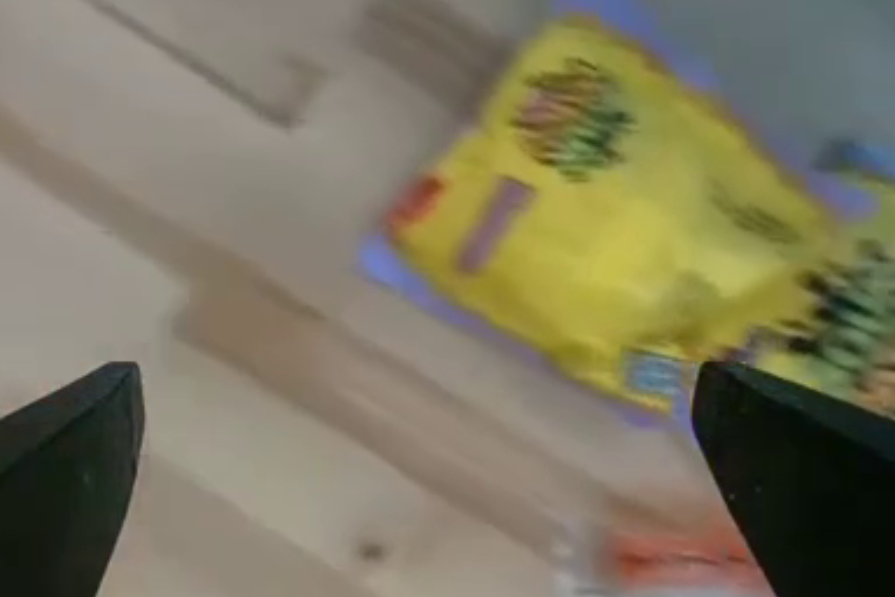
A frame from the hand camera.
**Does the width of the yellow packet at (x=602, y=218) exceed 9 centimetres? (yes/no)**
no

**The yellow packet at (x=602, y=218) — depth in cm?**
16.4 centimetres

